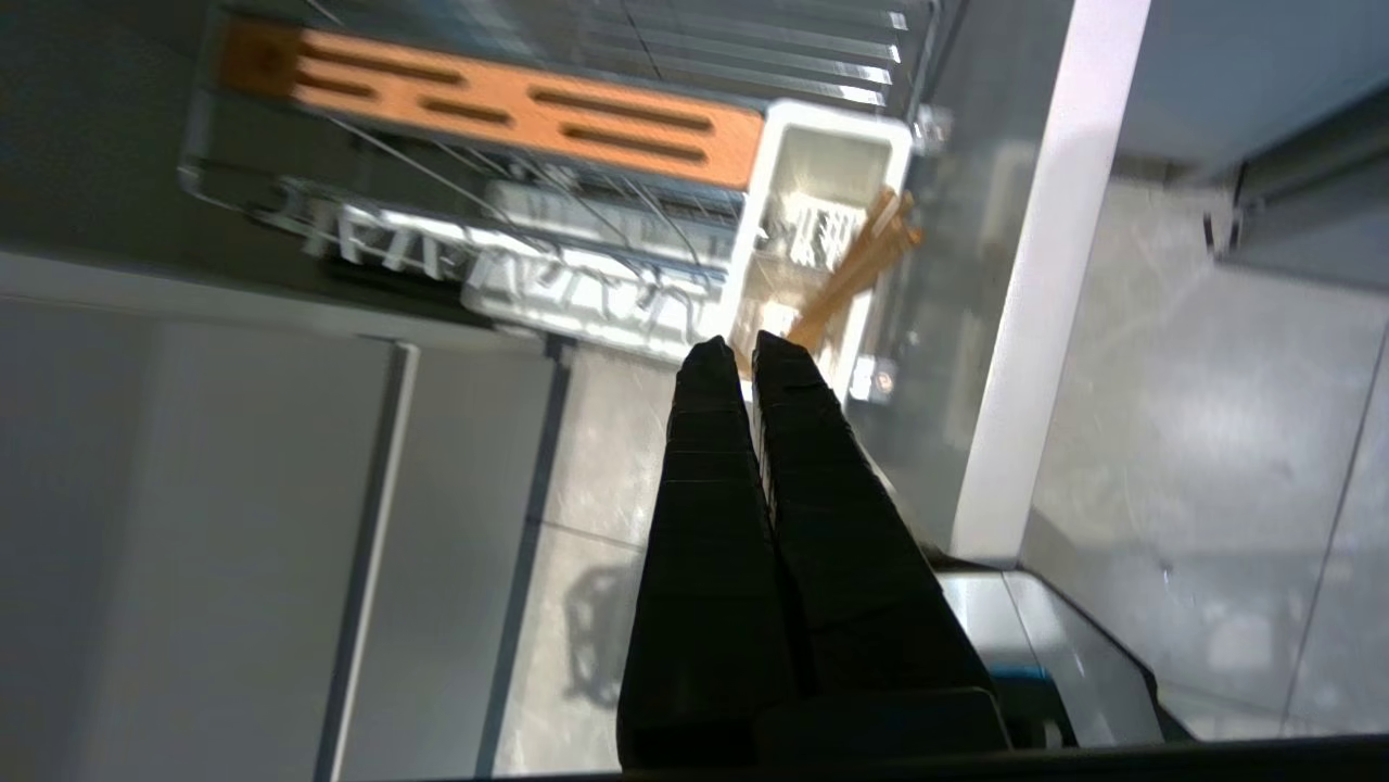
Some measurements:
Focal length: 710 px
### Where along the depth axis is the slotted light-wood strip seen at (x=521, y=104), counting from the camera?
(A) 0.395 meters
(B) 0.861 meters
(A)

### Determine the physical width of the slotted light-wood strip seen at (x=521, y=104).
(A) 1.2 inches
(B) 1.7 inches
(B)

